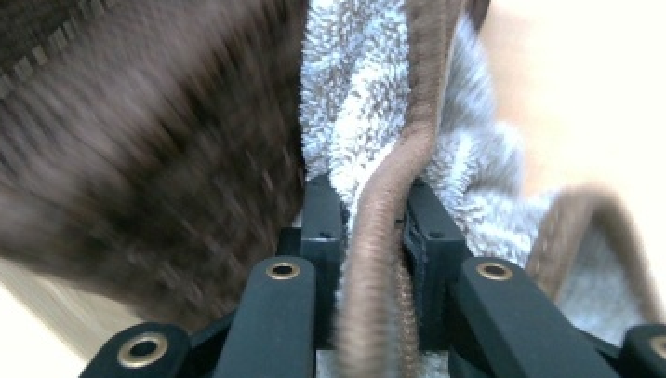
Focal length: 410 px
which one is more distant the point at x=659, y=136 or the point at x=404, y=84
Tell me briefly.
Farther: the point at x=659, y=136
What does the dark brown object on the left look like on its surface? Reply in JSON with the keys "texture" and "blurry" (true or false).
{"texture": "woven or ribbed", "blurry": true}
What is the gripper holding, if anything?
It is holding a grey fleecy cloth with a brown edge.
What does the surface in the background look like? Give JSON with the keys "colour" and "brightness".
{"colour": "pale tan", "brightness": "bright"}
Looking at this photo, what's the depth of the point at x=268, y=328? Tell me briefly.
It's 5.7cm away.
farther from camera: the point at x=423, y=252 than the grey fleecy towel at x=371, y=88?
No
Where along the depth axis is the point at x=458, y=306, counting from the camera? Tell me briefly.
The point at x=458, y=306 sits about 7.3cm away.
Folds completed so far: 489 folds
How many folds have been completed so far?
489 folds
